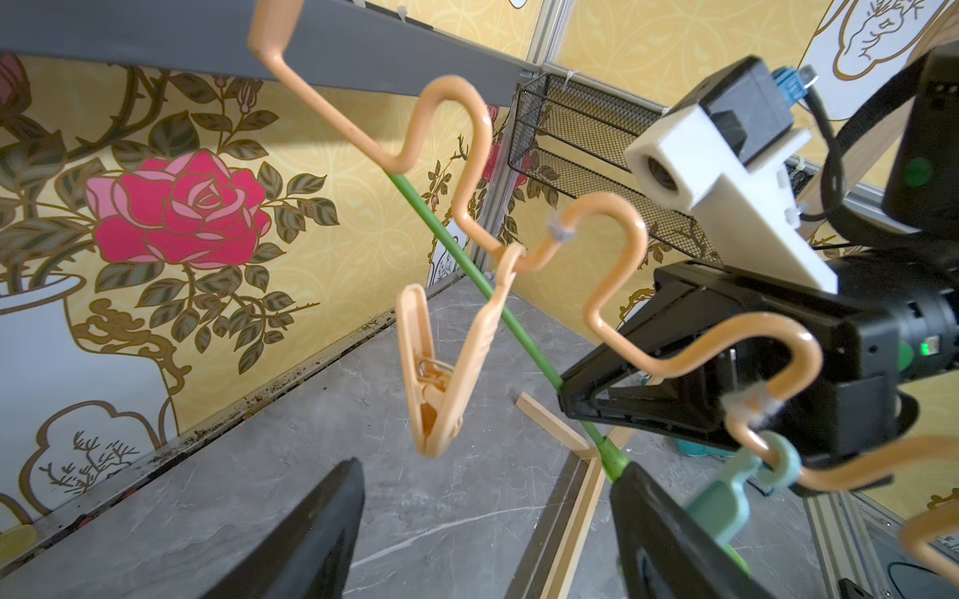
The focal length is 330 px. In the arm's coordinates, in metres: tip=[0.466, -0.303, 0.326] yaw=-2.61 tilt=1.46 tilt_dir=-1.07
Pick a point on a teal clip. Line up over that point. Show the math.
Teal clip: pixel (717, 500)
Going straight down, the gripper lands: below the image
Offset right in the image ≈ 0.068 m
Offset up in the image ≈ -0.002 m
Image right, in the arm's axes = (cos(yaw), sin(yaw)) = (cos(-2.61), sin(-2.61)) = (-0.862, -0.507)
Image up, in the arm's axes = (-sin(yaw), cos(yaw)) = (0.507, -0.862)
Move = offset right * image right + offset up * image up = 0.068 * (-0.862, -0.507) + (-0.002) * (0.507, -0.862) = (-0.060, -0.033) m
Target = tip + move = (0.466, -0.303) + (-0.060, -0.033) = (0.406, -0.336) m
Distance to move = sqrt((-0.060)^2 + (-0.033)^2) = 0.068 m
Lined up already (within 0.02 m)? 0.068 >= 0.02, so no
